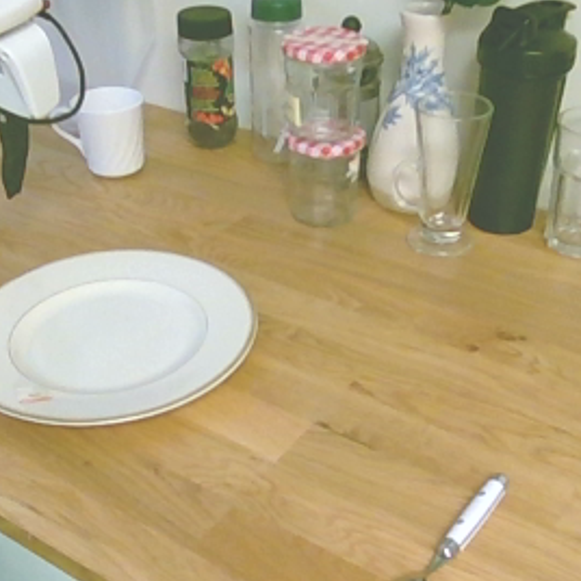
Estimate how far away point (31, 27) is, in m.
0.707
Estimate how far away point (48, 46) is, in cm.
72.0
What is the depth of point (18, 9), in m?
0.684
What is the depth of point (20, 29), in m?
0.699
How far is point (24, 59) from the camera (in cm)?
69.9
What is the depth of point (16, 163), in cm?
80.0
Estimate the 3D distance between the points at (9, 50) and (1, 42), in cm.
0.9
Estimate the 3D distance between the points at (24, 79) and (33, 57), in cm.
2.0
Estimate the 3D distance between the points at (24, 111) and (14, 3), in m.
0.087
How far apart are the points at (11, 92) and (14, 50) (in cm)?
4.3
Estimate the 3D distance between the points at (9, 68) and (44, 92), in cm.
3.4
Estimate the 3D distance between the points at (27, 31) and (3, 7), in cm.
3.1
